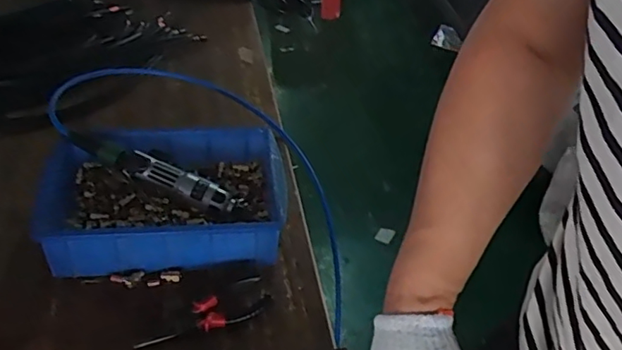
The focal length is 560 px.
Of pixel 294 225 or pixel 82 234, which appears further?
pixel 294 225

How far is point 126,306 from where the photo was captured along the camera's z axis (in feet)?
2.140

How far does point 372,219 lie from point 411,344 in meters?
1.478

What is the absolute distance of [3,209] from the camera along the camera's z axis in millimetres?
730

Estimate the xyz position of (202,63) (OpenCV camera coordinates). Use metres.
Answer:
(-0.203, -0.208, 1.054)

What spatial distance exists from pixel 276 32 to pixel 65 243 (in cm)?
219.6

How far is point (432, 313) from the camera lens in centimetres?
40.4

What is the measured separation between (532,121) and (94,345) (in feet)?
1.615

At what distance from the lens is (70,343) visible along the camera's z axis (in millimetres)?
600

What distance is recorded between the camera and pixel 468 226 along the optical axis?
1.374 feet

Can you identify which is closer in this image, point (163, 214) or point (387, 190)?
point (163, 214)

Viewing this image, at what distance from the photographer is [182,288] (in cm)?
67.4

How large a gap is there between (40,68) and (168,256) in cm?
52.3

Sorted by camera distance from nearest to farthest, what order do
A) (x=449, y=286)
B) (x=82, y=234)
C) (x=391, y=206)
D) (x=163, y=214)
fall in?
(x=449, y=286), (x=82, y=234), (x=163, y=214), (x=391, y=206)

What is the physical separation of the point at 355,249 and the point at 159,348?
48.34 inches

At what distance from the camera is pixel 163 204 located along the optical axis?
745 mm

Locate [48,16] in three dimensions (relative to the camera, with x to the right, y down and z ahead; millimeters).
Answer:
(-475, -286, 1018)

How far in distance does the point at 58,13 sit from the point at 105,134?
42.5 cm

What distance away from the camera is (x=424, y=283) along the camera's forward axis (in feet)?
1.363

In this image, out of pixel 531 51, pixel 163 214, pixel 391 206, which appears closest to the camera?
pixel 531 51

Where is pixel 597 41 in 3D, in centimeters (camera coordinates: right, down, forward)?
(11.9, -5.5, 23.3)

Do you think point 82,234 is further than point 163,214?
No

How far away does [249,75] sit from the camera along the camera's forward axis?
3.521 feet
